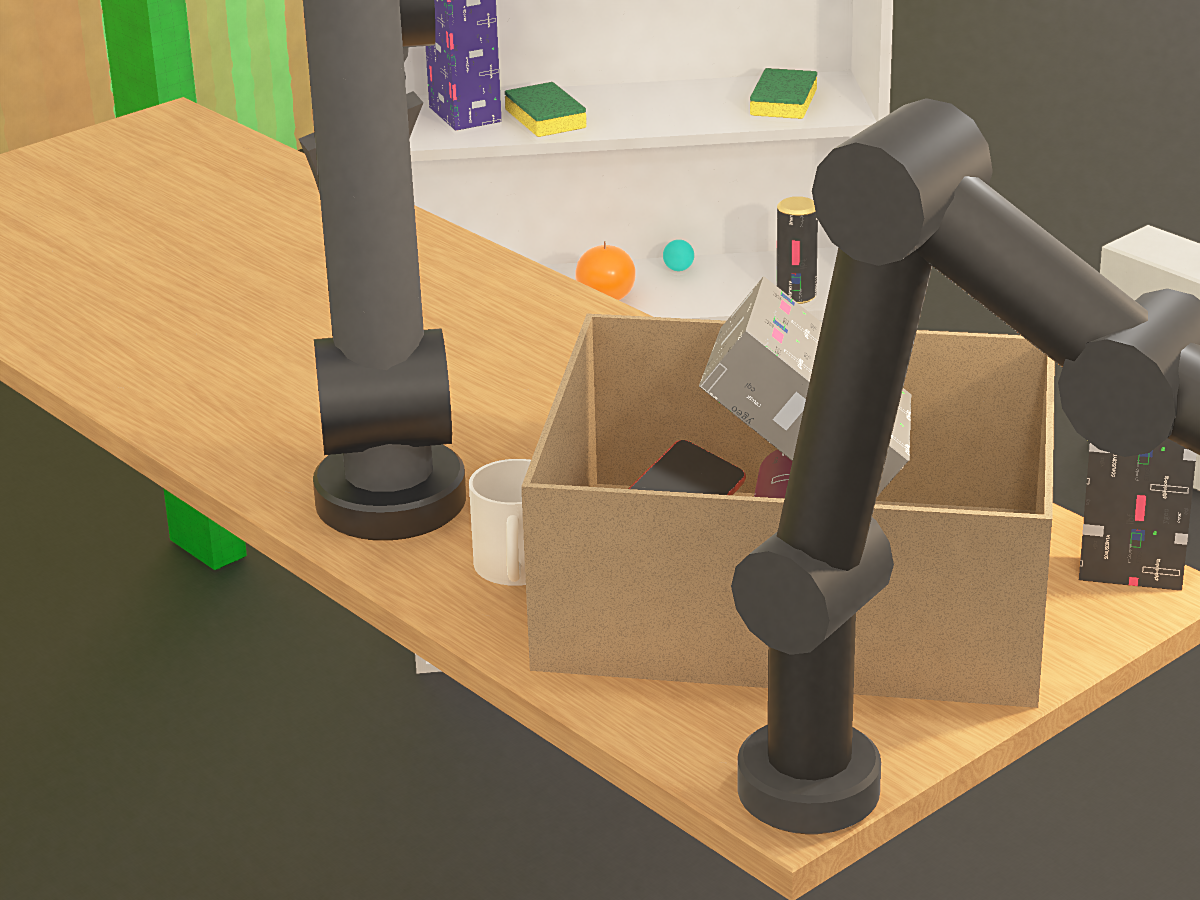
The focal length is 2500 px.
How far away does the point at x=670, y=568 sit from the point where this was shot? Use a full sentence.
The point at x=670, y=568 has a depth from the camera of 6.3 feet.
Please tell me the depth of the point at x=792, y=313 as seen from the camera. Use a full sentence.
From where the picture was taken, the point at x=792, y=313 is about 6.7 feet away.
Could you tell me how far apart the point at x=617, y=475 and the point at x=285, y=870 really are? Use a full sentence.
The distance separating the point at x=617, y=475 and the point at x=285, y=870 is roughly 3.6 feet.
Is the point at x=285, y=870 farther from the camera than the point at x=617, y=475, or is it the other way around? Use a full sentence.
Of the point at x=285, y=870 and the point at x=617, y=475, the one with the larger depth is the point at x=285, y=870.
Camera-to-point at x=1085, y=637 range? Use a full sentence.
Seen from the camera, the point at x=1085, y=637 lies at a depth of 6.6 feet.
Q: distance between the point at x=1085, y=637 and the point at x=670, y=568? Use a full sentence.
A string stretched from the point at x=1085, y=637 to the point at x=670, y=568 would measure 1.2 feet.
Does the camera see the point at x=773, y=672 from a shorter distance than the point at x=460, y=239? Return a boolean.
True
